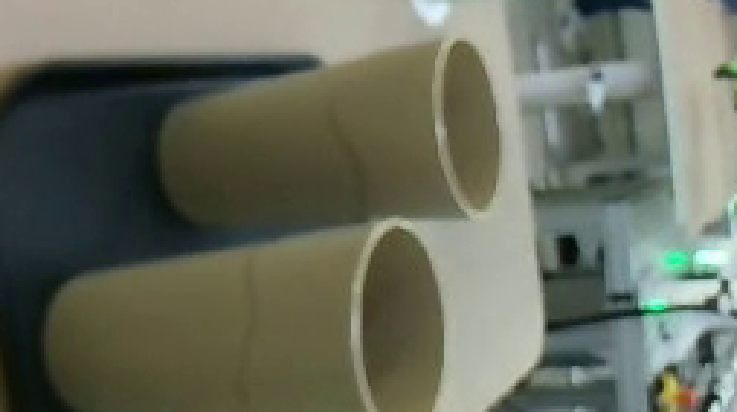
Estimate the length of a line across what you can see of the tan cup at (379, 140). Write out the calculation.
Physical span ≈ 16.8 cm
Endpoints: (164, 180), (498, 119)
Span in pixels = √((498 - 164)² + (180 - 119)²) = 340 px
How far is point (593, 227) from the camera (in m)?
2.422
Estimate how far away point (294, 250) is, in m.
0.393
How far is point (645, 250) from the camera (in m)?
2.425
